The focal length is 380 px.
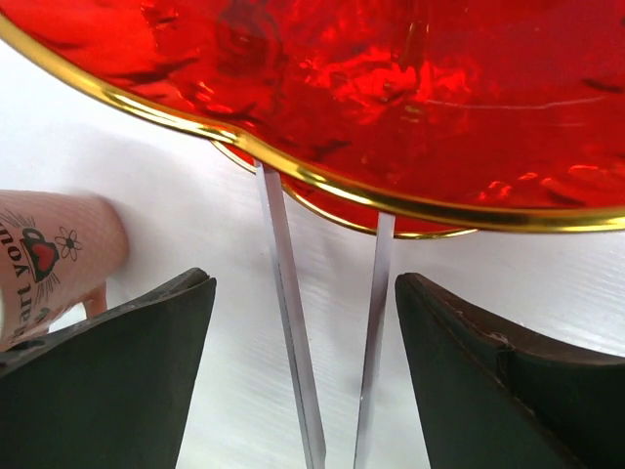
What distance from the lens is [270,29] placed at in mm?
163

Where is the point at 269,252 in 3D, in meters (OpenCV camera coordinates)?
(-0.021, 0.011, 0.201)

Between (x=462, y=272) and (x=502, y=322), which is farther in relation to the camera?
(x=462, y=272)

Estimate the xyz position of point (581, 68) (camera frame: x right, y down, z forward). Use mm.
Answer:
(109, -65, 152)

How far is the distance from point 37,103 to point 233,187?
12.2 centimetres

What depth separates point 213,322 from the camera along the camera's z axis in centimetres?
21.8

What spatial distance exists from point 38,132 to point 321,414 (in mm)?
226

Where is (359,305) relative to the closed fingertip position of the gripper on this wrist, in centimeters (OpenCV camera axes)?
(2.9, 2.0, 5.1)

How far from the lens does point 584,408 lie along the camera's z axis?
5.3 centimetres

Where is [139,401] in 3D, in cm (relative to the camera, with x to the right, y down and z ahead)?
(-3.9, 3.9, 8.7)

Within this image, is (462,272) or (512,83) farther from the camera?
(462,272)

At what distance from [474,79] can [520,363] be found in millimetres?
133

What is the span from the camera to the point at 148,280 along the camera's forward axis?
0.723 ft

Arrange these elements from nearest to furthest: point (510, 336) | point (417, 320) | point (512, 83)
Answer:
point (510, 336)
point (417, 320)
point (512, 83)

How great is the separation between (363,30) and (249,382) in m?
0.192

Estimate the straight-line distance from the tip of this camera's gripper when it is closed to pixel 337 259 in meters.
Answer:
0.051

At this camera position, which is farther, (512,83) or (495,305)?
(495,305)

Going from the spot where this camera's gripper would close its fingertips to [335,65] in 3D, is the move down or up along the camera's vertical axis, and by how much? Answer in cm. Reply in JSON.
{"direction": "up", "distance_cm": 8.9}

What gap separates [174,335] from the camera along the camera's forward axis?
0.360ft

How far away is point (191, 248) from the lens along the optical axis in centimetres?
21.1

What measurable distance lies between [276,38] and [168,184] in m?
0.095

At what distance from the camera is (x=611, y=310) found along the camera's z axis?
0.179 metres

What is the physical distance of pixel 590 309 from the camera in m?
0.180

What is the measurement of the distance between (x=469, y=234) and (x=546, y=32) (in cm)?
9.0

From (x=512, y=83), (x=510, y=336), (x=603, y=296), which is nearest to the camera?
(x=510, y=336)

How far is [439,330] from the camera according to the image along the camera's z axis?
0.334 ft

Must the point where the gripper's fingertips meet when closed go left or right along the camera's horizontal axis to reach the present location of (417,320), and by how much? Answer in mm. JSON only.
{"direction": "right", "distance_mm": 37}
